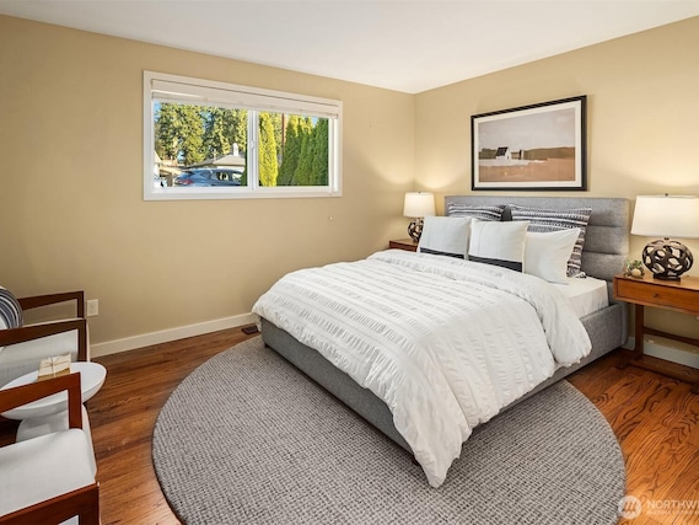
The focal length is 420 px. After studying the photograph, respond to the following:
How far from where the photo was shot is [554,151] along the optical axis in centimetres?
376

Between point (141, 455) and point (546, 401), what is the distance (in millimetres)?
2253

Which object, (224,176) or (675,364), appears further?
(224,176)

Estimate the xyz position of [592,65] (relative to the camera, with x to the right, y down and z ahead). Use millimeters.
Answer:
(1953, -1581, 3455)

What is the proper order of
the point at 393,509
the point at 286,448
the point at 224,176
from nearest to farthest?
the point at 393,509, the point at 286,448, the point at 224,176

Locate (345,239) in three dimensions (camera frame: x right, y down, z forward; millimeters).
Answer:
(-44, -256, 4633)

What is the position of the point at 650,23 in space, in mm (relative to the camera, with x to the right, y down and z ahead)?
(2121, -1682, 3044)

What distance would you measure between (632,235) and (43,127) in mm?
4417

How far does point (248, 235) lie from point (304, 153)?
3.55 ft

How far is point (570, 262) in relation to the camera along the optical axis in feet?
11.0

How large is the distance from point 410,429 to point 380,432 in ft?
1.52

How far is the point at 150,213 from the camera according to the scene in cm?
339

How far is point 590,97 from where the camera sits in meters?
3.50

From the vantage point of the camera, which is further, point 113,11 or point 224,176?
point 224,176

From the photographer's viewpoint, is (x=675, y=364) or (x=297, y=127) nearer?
(x=675, y=364)

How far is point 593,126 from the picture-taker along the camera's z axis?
11.5 ft

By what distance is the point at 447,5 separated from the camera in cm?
269

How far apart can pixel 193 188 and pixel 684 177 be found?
12.4ft

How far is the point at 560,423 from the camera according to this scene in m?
2.33

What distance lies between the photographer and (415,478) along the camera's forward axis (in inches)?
73.5

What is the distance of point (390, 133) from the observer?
4878 mm

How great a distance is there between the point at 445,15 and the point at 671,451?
2.83 meters

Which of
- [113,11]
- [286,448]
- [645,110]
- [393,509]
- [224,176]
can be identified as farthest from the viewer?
[224,176]
